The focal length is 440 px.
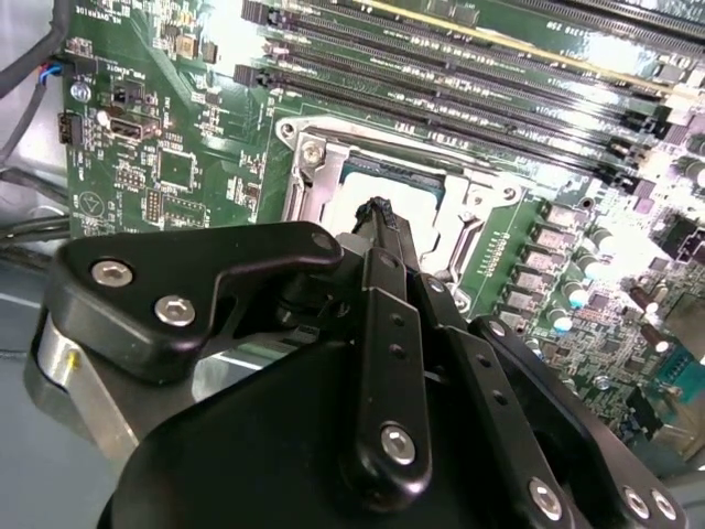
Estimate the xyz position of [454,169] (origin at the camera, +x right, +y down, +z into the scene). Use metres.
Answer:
(0.042, -0.037, 0.177)

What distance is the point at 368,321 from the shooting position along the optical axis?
91 mm

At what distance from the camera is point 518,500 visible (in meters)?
0.063

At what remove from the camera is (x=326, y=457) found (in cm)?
6.6

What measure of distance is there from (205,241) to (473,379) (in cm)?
6.3

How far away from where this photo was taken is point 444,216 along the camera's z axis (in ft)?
0.595

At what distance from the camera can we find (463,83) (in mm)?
161

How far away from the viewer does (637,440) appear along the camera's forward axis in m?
0.225

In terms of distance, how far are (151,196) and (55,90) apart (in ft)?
0.205

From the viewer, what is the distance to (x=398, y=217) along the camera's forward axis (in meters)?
0.164

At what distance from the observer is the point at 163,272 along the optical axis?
80mm

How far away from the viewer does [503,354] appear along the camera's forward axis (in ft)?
0.370

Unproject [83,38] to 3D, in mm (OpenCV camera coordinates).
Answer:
(-107, -89, 172)

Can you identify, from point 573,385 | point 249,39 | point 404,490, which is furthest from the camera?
point 573,385

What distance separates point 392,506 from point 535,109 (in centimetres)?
15.1

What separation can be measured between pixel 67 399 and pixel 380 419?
0.192 ft

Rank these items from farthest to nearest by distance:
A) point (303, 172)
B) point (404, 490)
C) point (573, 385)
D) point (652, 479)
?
point (573, 385)
point (303, 172)
point (652, 479)
point (404, 490)

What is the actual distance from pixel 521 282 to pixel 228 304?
0.139 m

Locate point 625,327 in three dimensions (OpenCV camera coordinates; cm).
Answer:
(12.8, 3.1, 20.2)

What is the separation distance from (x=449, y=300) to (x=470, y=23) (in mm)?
101

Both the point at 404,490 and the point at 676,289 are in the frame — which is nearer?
the point at 404,490

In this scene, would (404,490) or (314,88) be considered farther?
(314,88)
